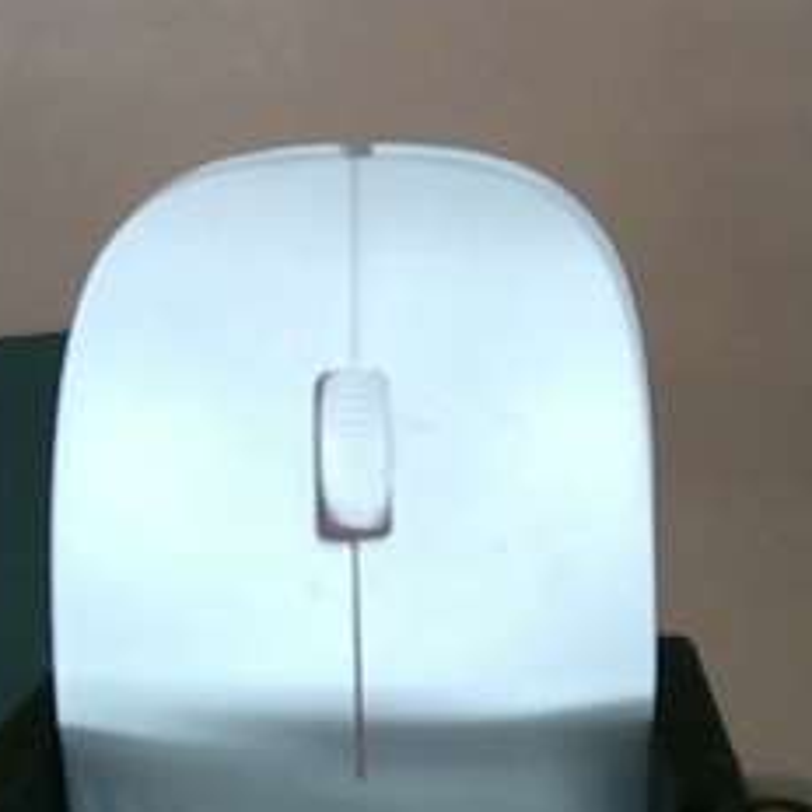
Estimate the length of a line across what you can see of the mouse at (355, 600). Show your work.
Physical size ~ 5.4 cm
Endpoints: (54, 600), (652, 600)
Size in pixels = 652 - 54 = 598 px
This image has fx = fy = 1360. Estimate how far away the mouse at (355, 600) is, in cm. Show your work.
Distance = focal length * physical size / size in pixels = 1360 * 5.4 / 598 = 12.3 cm
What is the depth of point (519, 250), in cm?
12.4
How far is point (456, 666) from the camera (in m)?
0.123
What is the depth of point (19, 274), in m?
0.337
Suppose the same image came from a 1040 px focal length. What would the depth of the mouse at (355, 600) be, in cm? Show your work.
Distance = focal length * physical size / size in pixels = 1040 * 5.4 / 598 = 9.4 cm
